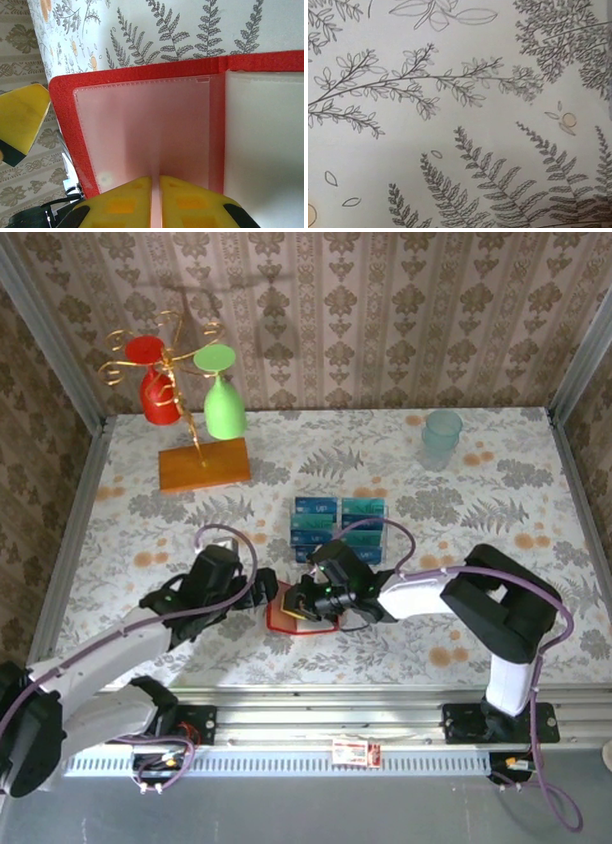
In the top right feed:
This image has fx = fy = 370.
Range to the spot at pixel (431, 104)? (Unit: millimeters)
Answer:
Roughly 167 mm.
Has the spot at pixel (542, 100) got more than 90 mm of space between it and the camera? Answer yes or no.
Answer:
yes
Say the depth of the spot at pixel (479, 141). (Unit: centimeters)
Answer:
It's 16.7 cm away.
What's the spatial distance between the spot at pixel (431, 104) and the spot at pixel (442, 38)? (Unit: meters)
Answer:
Around 0.032 m, point to point.
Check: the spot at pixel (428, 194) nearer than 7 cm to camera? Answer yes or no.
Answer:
no
